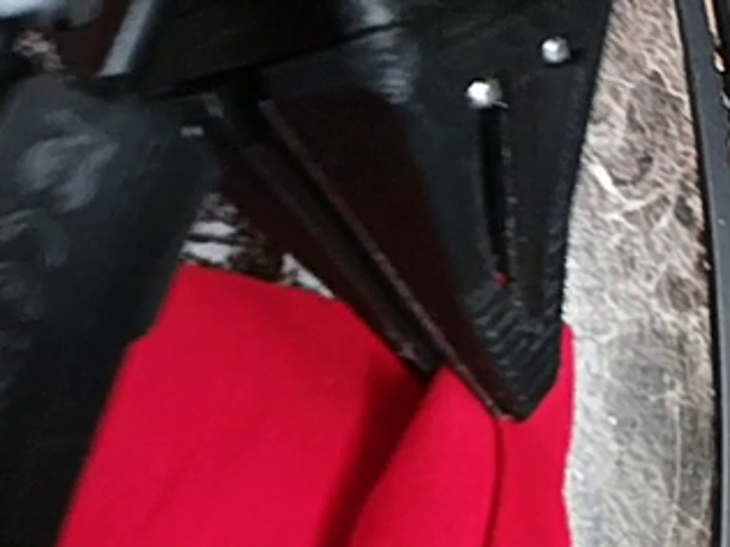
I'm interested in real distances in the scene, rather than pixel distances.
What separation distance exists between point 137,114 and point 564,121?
79mm

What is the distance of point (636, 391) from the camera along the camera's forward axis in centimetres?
16.5

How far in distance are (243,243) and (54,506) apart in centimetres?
11.2

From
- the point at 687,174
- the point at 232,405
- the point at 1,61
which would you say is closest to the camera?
the point at 1,61

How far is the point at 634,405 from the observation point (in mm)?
163

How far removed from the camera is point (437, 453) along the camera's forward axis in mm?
129

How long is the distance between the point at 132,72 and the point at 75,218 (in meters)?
0.029

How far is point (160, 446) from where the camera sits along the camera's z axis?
0.147 metres

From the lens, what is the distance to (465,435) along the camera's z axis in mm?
129

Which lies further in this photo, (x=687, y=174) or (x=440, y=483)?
(x=687, y=174)

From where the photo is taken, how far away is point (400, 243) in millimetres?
107

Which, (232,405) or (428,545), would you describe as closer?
(428,545)

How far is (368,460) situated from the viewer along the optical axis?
147 mm

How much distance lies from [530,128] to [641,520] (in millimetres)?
87

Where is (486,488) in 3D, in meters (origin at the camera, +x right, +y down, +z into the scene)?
(0.020, 0.035, 0.127)

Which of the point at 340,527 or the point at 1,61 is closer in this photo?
the point at 1,61

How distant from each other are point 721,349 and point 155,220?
0.145 metres

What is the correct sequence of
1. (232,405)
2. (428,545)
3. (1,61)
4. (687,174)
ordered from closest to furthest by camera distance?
(1,61) < (428,545) < (232,405) < (687,174)

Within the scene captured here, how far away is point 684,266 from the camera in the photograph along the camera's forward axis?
6.99 inches

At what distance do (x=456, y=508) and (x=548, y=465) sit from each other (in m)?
0.019

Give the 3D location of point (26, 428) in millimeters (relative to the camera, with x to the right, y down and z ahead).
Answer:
(-27, 12, 59)

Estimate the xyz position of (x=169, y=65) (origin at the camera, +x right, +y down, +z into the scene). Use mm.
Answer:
(-24, -26, 96)

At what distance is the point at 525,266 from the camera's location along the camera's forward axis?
5.19 inches
